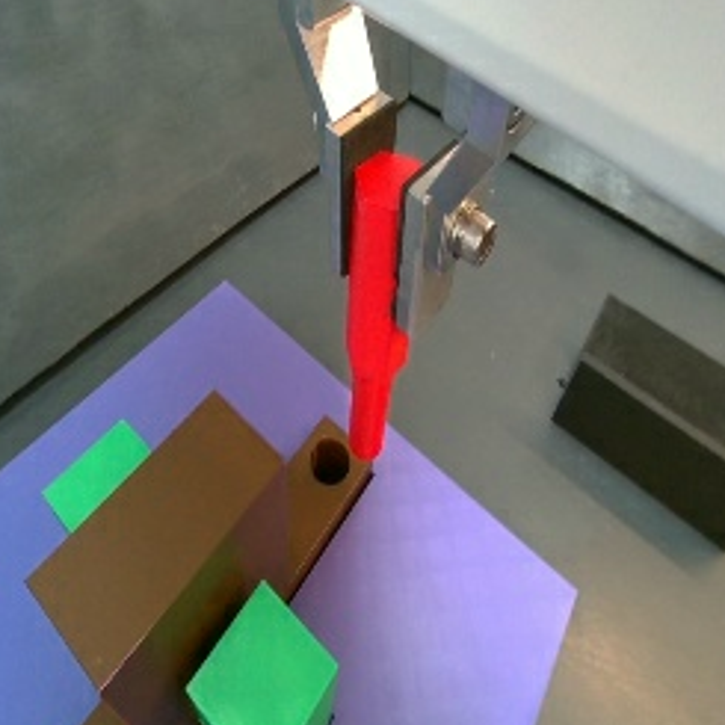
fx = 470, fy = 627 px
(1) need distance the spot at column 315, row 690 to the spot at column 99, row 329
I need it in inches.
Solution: 10.9
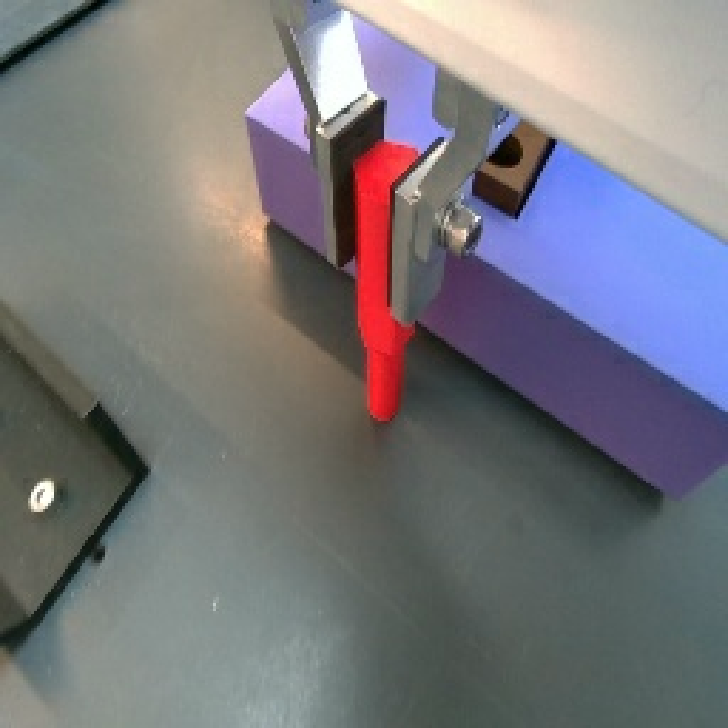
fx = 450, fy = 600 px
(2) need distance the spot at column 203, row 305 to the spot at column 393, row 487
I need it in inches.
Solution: 4.8
